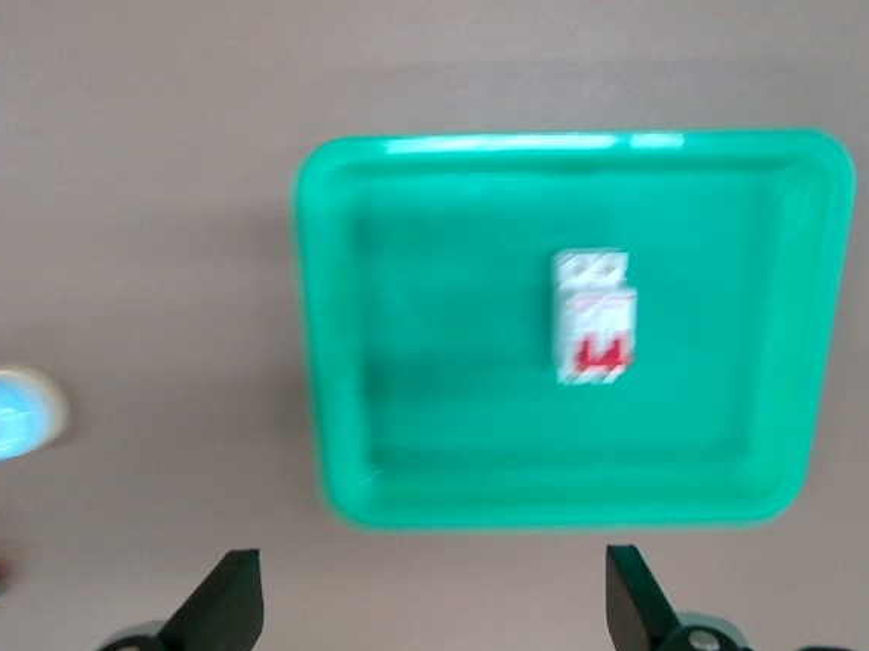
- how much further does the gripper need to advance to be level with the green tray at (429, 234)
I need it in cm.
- 23.1 centimeters
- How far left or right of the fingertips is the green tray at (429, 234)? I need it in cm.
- 1.4 centimeters to the left
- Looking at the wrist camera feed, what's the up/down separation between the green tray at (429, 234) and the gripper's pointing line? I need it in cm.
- 10.4 centimeters up
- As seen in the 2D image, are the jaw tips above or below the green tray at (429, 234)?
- below
